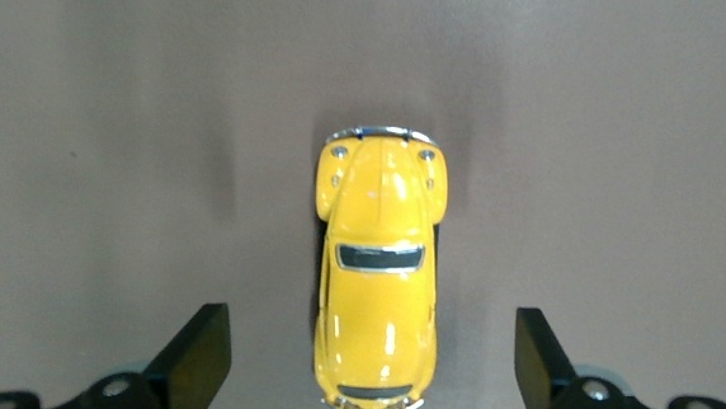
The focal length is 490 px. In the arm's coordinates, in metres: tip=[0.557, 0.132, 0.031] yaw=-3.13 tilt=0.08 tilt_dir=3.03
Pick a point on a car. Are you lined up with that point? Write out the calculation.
Car: at (377, 271)
Going straight down, the gripper lands at: (376, 318)
Gap right in the picture ≈ 0.001 m
Gap up in the picture ≈ 0.016 m
Picture right, in the arm's axes = (cos(yaw), sin(yaw)) = (cos(-3.13), sin(-3.13)) = (-1.000, -0.012)
Picture up, in the arm's axes = (-sin(yaw), cos(yaw)) = (0.012, -1.000)
Move = gap right · picture right + gap up · picture up = 0.001 · (-1.000, -0.012) + 0.016 · (0.012, -1.000) = (-0.001, -0.016) m
New position = tip + move = (0.557, 0.132) + (-0.001, -0.016) = (0.556, 0.116) m
Length of the move = √((-0.001)² + (-0.016)²) = 0.016 m
Lined up (within 0.02 m)? 0.016 < 0.02, so yes
